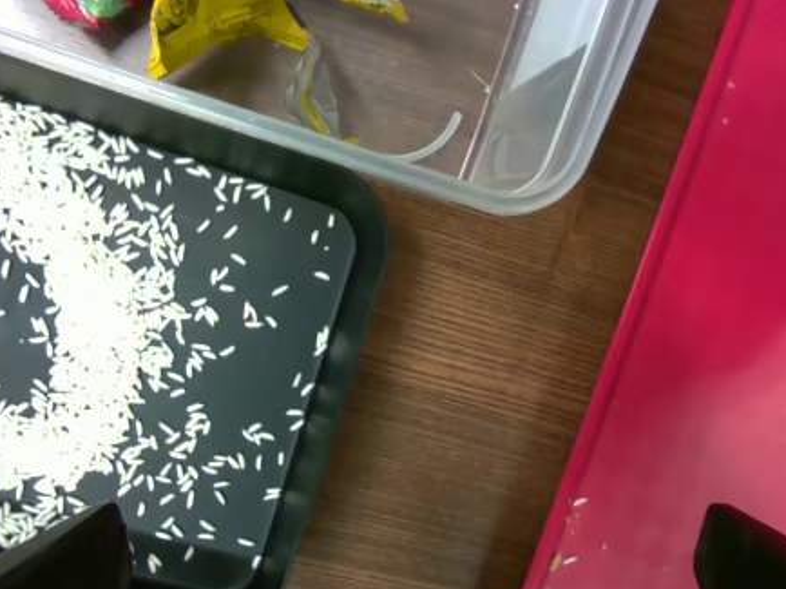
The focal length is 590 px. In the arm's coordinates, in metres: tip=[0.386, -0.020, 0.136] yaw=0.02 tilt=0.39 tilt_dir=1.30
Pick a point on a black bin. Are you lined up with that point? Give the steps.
Black bin: at (354, 308)
Where the gripper would land: (373, 378)
Error right in the image: about -0.008 m
Error up in the image: about 0.029 m
Image right, in the arm's axes = (cos(yaw), sin(yaw)) = (cos(0.02), sin(0.02)) = (1.000, 0.020)
Image up, in the arm's axes = (-sin(yaw), cos(yaw)) = (-0.020, 1.000)
Move = error right * image right + error up * image up = -0.008 * (1.000, 0.020) + 0.029 * (-0.020, 1.000) = (-0.009, 0.029) m
Goal = tip + move = (0.386, -0.020) + (-0.009, 0.029) = (0.377, 0.009) m
Length of the move = sqrt((-0.009)^2 + 0.029^2) = 0.030 m
Lined up (within 0.02 m)? 0.030 >= 0.02, so no
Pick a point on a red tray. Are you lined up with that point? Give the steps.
Red tray: at (779, 325)
Where the gripper would land: (373, 378)
Error right in the image: about 0.178 m
Error up in the image: about 0.023 m
Image right, in the arm's axes = (cos(yaw), sin(yaw)) = (cos(0.02), sin(0.02)) = (1.000, 0.020)
Image up, in the arm's axes = (-sin(yaw), cos(yaw)) = (-0.020, 1.000)
Move = error right * image right + error up * image up = 0.178 * (1.000, 0.020) + 0.023 * (-0.020, 1.000) = (0.178, 0.027) m
Goal = tip + move = (0.386, -0.020) + (0.178, 0.027) = (0.564, 0.007) m
Length of the move = sqrt(0.178^2 + 0.027^2) = 0.180 m
Lined up (within 0.02 m)? 0.180 >= 0.02, so no
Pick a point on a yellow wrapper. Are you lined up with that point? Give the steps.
Yellow wrapper: at (216, 26)
Where the gripper would land: (373, 378)
Error right in the image: about -0.053 m
Error up in the image: about 0.120 m
Image right, in the arm's axes = (cos(yaw), sin(yaw)) = (cos(0.02), sin(0.02)) = (1.000, 0.020)
Image up, in the arm's axes = (-sin(yaw), cos(yaw)) = (-0.020, 1.000)
Move = error right * image right + error up * image up = -0.053 * (1.000, 0.020) + 0.120 * (-0.020, 1.000) = (-0.055, 0.119) m
Goal = tip + move = (0.386, -0.020) + (-0.055, 0.119) = (0.331, 0.099) m
Length of the move = sqrt((-0.055)^2 + 0.119^2) = 0.131 m
Lined up (within 0.02 m)? 0.131 >= 0.02, so no
